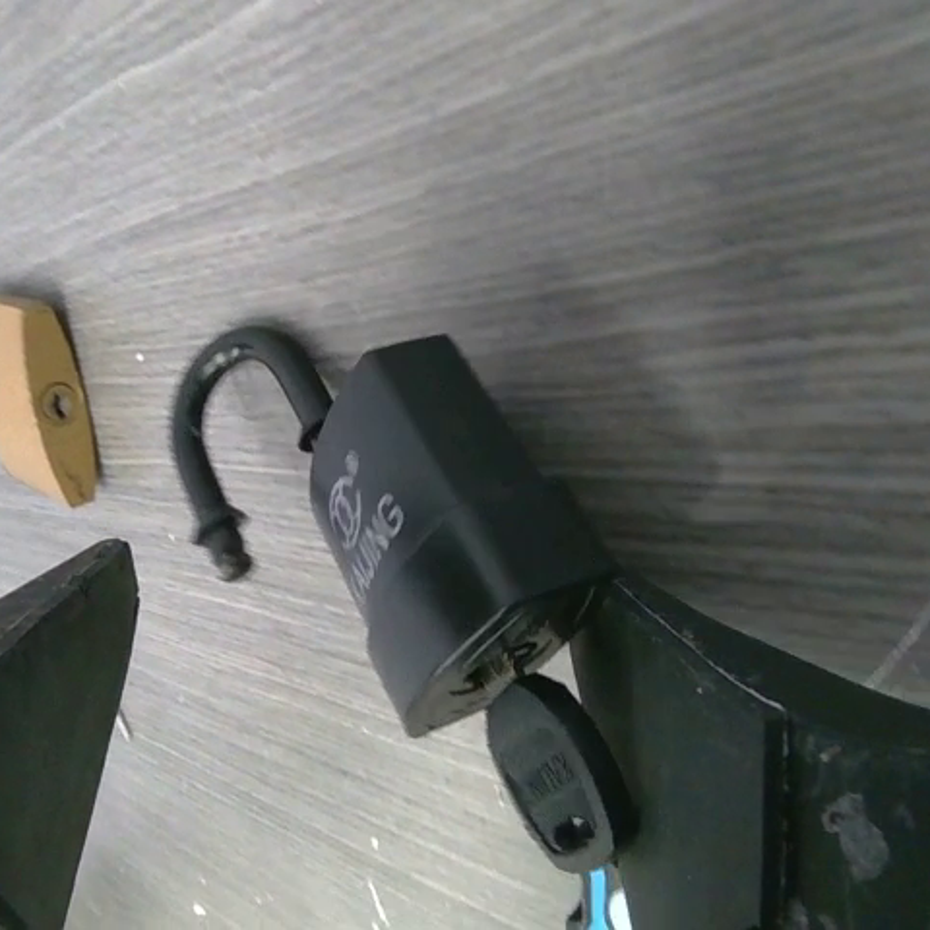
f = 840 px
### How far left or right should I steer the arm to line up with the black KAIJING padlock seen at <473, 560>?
right by 1.8 centimeters

